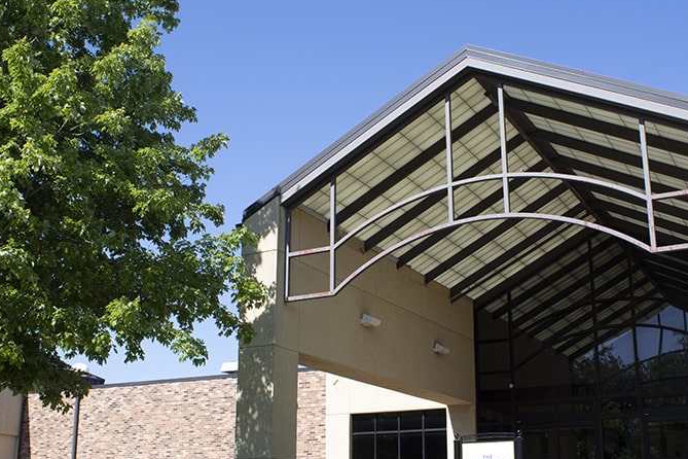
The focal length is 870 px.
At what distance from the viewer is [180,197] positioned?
591 inches

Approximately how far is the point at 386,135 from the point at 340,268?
166 inches

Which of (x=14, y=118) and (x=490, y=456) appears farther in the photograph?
(x=490, y=456)

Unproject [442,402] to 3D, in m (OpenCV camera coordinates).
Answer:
(2.96, 5.19, 25.94)

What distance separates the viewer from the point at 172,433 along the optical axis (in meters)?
29.1

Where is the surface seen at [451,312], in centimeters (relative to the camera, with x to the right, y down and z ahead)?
(328, 251, 2632)

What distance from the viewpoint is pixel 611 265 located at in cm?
2663

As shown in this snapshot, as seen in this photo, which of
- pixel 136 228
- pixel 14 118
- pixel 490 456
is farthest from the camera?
pixel 490 456

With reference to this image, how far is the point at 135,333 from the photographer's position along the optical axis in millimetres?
13901

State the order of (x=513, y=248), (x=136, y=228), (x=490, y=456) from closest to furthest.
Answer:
1. (x=136, y=228)
2. (x=490, y=456)
3. (x=513, y=248)

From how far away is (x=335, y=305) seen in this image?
19848 mm

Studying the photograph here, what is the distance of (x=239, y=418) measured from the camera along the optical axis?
1715 cm

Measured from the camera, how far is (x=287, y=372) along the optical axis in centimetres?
1746

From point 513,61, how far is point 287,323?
6.85 meters

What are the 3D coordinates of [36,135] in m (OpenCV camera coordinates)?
(-4.35, -1.33, 12.48)

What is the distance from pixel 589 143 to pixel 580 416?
365 inches

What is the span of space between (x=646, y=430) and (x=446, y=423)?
582 centimetres

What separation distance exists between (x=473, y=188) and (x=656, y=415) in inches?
339

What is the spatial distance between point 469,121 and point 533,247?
26.7 feet

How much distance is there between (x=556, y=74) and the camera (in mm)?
16335

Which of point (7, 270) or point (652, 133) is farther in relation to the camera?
point (652, 133)

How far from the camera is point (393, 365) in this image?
2201 cm

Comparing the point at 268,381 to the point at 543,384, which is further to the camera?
the point at 543,384
